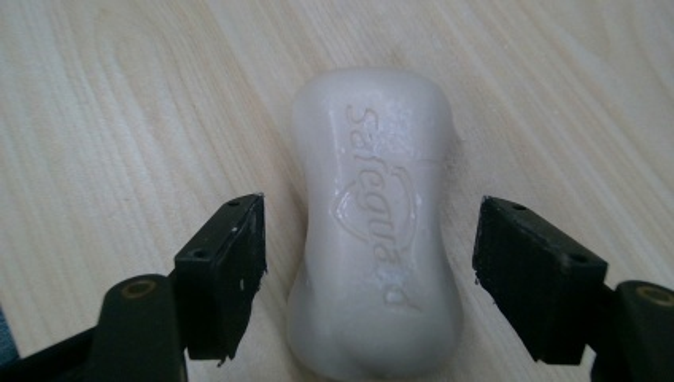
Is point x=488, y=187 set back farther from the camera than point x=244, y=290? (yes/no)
yes
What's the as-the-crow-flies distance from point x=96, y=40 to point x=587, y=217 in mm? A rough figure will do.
Around 200 millimetres, point to point.
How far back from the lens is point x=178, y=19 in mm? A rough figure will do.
134 millimetres.
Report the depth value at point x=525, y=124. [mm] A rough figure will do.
136 millimetres, roughly.
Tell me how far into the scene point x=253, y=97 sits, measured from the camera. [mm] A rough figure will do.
Looks like 130 millimetres.
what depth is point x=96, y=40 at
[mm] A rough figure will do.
131 millimetres, roughly.
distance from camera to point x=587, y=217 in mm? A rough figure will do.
It's about 132 millimetres away.
